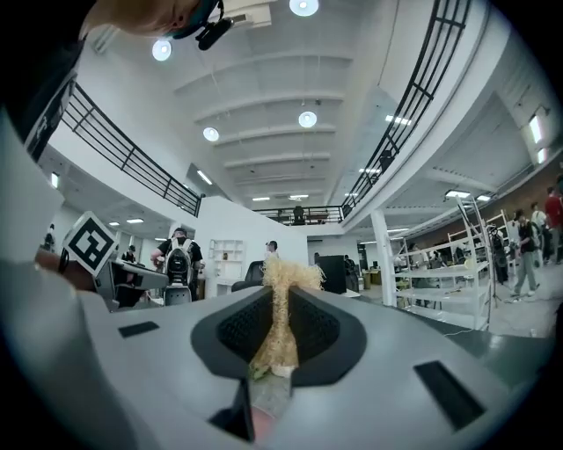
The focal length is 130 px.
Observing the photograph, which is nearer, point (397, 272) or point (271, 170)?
point (397, 272)

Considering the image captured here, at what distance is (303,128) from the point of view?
4285mm

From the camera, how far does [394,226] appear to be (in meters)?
3.995

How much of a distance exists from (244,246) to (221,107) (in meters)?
4.613

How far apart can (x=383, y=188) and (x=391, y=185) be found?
237mm

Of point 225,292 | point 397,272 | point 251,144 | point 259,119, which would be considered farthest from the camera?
point 251,144

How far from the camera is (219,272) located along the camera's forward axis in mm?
3475

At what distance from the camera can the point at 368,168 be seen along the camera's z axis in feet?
10.829

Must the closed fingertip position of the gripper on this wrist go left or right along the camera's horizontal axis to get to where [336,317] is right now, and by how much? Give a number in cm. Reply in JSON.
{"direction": "right", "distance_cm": 3.4}

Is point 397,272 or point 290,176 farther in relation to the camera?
point 290,176

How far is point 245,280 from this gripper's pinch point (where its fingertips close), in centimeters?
90.4

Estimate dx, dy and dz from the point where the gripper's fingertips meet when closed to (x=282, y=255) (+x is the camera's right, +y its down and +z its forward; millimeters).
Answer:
(50, 902, 3462)

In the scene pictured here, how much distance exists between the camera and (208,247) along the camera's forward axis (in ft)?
12.237

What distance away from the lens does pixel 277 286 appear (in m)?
0.103

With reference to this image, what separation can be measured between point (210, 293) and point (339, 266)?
3521mm

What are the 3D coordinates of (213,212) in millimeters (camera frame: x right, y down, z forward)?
(-2303, -286, 4200)

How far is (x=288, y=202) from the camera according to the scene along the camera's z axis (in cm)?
675.2

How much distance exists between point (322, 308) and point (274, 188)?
692.1 centimetres

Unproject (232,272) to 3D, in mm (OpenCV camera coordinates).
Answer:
(-1372, 1480, 3476)

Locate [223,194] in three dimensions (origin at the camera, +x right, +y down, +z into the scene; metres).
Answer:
(-2.885, -1.291, 6.192)

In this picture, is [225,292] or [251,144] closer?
[225,292]

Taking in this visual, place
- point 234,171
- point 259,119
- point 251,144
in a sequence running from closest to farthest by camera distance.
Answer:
point 259,119
point 251,144
point 234,171

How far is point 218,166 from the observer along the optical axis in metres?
5.541

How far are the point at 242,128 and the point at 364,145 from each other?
14.306 ft

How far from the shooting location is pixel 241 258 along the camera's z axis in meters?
3.583

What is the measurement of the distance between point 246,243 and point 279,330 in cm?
381.6

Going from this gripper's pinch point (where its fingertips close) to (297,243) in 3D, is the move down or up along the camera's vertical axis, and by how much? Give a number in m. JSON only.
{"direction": "down", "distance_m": 0.604}
